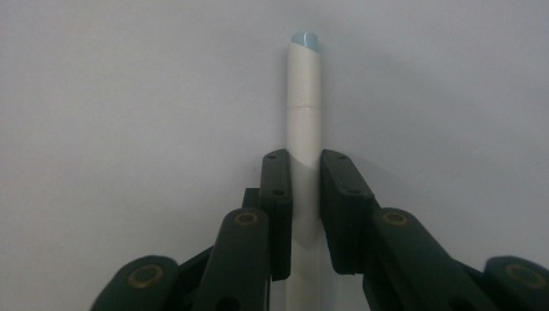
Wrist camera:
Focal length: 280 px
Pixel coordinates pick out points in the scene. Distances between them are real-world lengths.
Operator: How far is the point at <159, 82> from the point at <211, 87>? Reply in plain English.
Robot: The distance separating the point at <159, 82> and the point at <211, 87> is roughly 0.8 in.
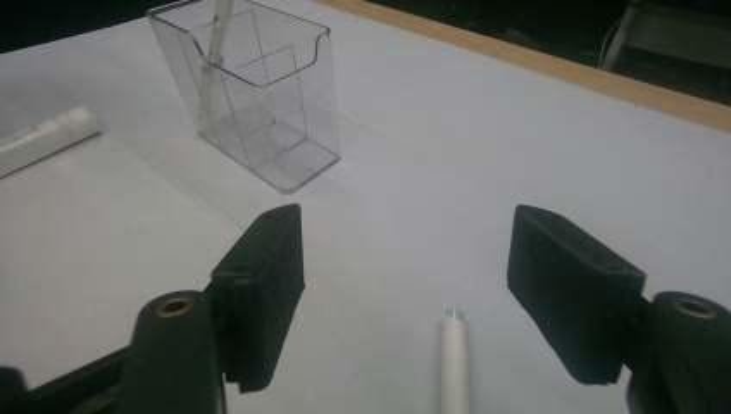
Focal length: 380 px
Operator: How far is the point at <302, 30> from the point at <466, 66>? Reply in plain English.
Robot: The distance separating the point at <302, 30> and the point at <466, 66> is roughly 9.0 in.
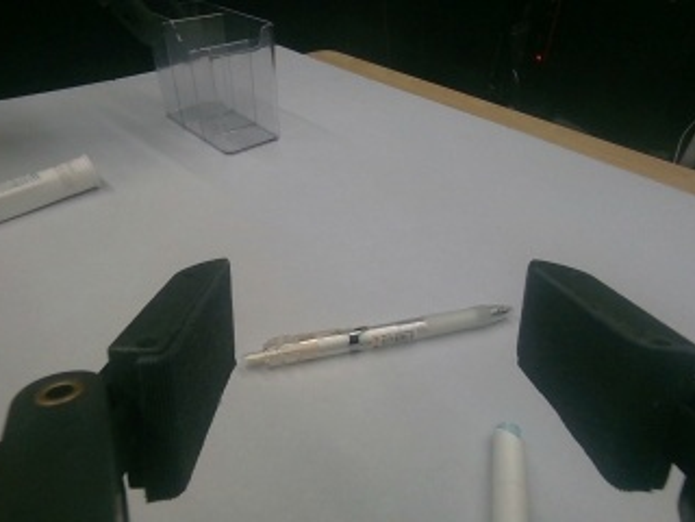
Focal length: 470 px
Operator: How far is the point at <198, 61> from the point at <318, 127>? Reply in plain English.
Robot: The distance separating the point at <198, 61> and the point at <318, 127> is roughly 5.2 in.
